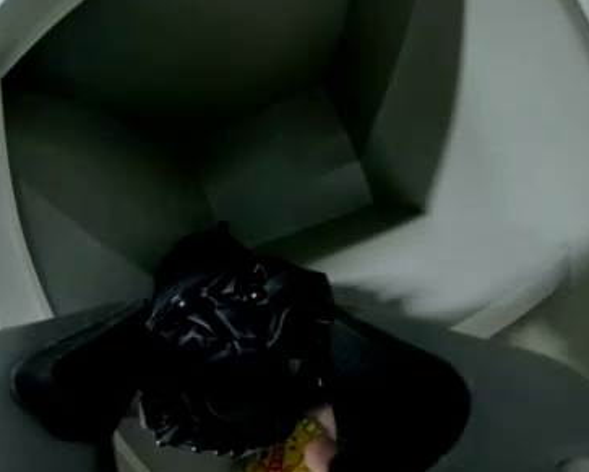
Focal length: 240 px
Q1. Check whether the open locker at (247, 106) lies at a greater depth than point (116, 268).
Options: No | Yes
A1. Yes

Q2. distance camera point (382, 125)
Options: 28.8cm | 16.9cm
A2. 28.8cm

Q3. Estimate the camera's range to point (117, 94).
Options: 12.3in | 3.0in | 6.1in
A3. 6.1in

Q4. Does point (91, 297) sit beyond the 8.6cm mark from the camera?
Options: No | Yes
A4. Yes

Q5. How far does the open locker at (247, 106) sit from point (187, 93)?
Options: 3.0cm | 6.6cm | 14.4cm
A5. 14.4cm

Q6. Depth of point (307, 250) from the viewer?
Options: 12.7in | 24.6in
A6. 12.7in

